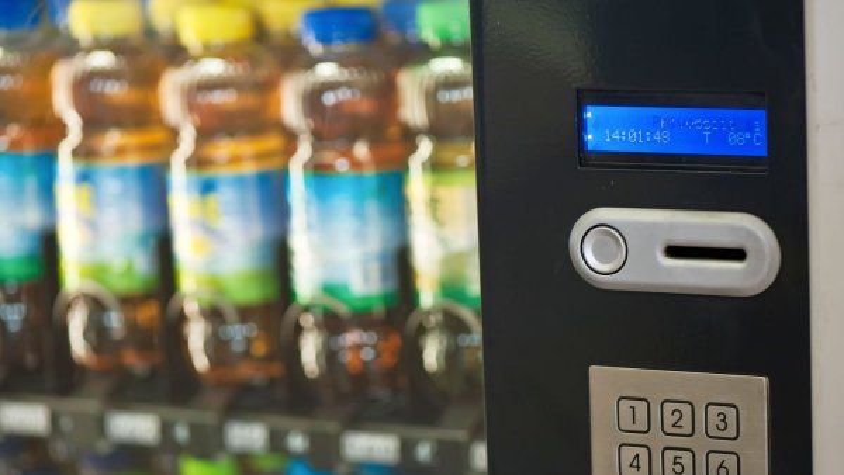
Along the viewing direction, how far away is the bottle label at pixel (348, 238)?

about 5 ft

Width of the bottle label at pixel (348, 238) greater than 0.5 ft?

no

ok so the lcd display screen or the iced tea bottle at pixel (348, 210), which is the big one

the iced tea bottle

